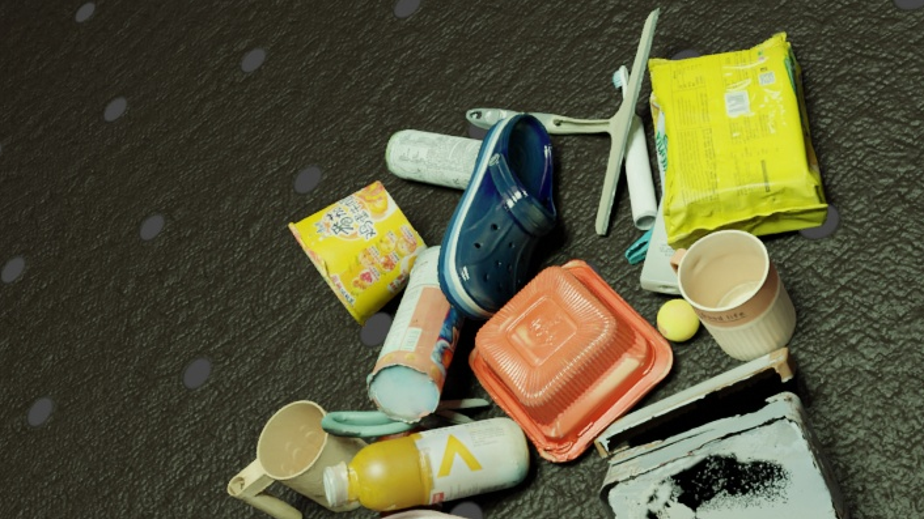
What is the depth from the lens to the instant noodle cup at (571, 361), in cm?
116.8
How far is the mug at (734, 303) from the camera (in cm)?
109.9
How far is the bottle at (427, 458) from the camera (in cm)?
112.2
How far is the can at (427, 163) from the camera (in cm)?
137.3
